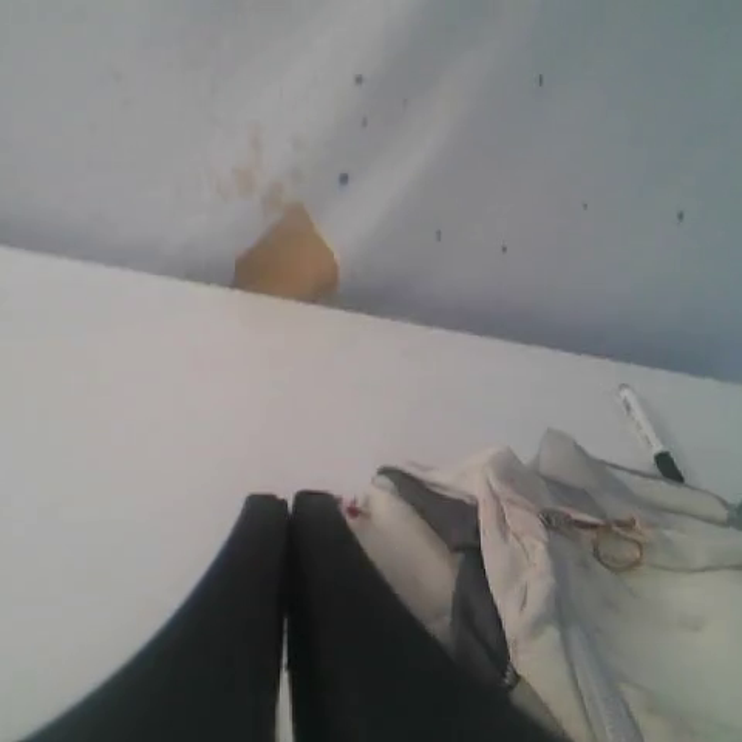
To be in line with the bag located at (594,605), the fingertips should slide 16 cm to the right.
In the gripper's camera frame, the direction toward the bag located at (594,605) is down.
The along-axis distance from the fingertips to the bag located at (594,605) works out to 22 cm.
